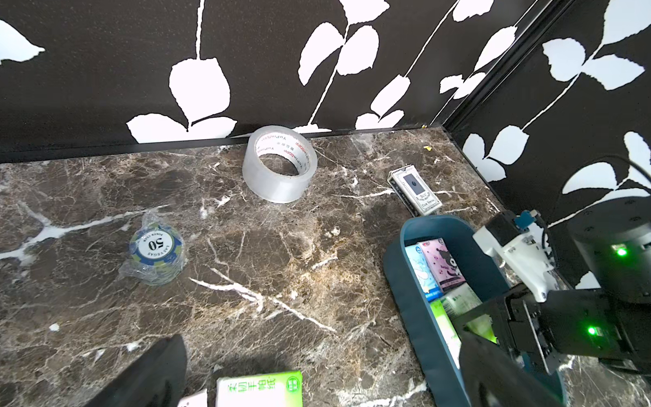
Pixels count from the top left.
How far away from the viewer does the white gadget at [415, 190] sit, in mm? The camera is 496 mm from the white gadget at [415, 190].
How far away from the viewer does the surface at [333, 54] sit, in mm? The camera is 408 mm from the surface at [333, 54].
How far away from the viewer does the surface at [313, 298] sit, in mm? The camera is 335 mm from the surface at [313, 298].
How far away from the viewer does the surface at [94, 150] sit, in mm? The camera is 328 mm from the surface at [94, 150].
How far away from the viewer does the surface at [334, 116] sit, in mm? The camera is 529 mm from the surface at [334, 116].
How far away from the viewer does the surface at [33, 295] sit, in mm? The camera is 237 mm from the surface at [33, 295].
